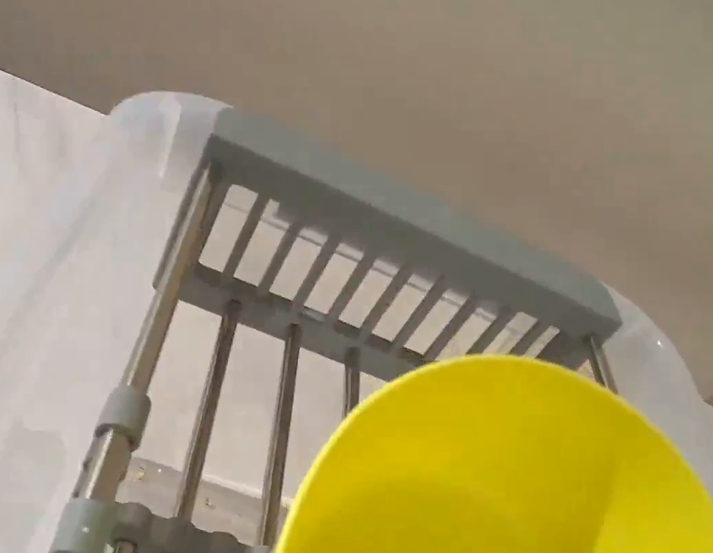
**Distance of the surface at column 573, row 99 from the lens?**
963 mm, roughly.

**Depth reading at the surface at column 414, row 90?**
That's 963 mm.

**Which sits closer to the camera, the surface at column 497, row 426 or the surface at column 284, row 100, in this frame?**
That would be the surface at column 497, row 426.

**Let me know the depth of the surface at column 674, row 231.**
1075 mm or so.

